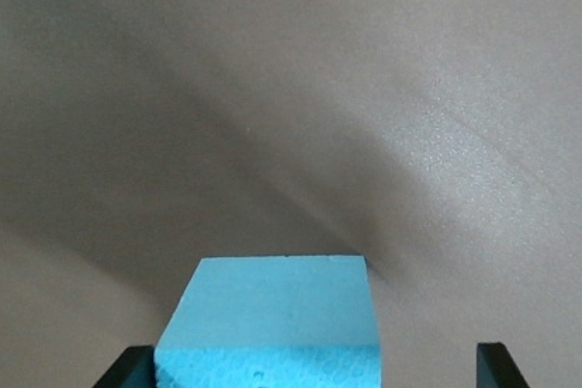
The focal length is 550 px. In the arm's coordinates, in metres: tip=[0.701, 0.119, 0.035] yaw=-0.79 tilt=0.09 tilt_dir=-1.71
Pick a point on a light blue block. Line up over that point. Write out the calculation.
Light blue block: pixel (274, 374)
Going straight down, the gripper lands at: (317, 350)
Gap right in the picture ≈ -0.011 m
Gap up in the picture ≈ 0.010 m, after correcting for the viewing angle (in raw pixels, the point is below the landing spot)
Picture right, in the arm's axes = (cos(yaw), sin(yaw)) = (cos(-0.79), sin(-0.79)) = (0.704, -0.710)
Picture up, in the arm's axes = (-sin(yaw), cos(yaw)) = (0.710, 0.704)
Move = gap right × picture right + gap up × picture up = -0.011 × (0.704, -0.710) + 0.010 × (0.710, 0.704) = (-0.001, 0.015) m
Target = tip + move = (0.701, 0.119) + (-0.001, 0.015) = (0.700, 0.134) m
Length of the move = √((-0.001)² + 0.015²) = 0.015 m
Already lined up (within 0.02 m)? 0.015 < 0.02, so yes
